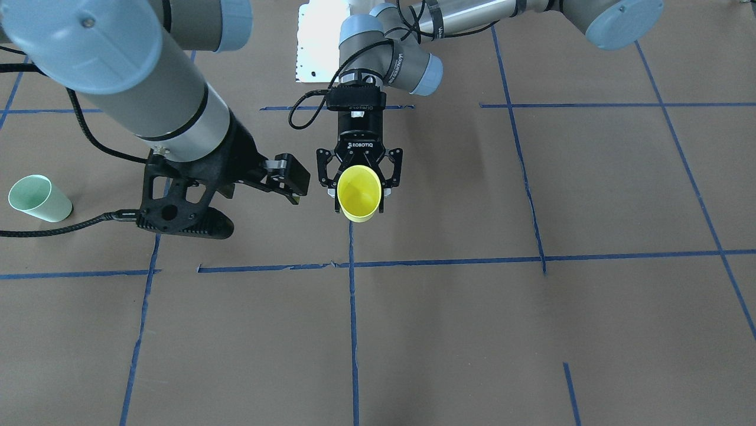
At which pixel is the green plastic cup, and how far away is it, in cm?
(40, 197), 82.1 cm
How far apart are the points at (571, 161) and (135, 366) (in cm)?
100.5
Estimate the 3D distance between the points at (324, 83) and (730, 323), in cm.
102.4
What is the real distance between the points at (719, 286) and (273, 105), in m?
1.057
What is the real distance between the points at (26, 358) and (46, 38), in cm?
76.8
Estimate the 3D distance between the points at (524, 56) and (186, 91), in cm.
100.5
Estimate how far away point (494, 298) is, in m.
0.817
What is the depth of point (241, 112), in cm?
97.7
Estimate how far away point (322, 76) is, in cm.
101.4
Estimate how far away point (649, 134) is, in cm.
100.9
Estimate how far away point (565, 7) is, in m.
0.795
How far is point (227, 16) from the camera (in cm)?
40.9
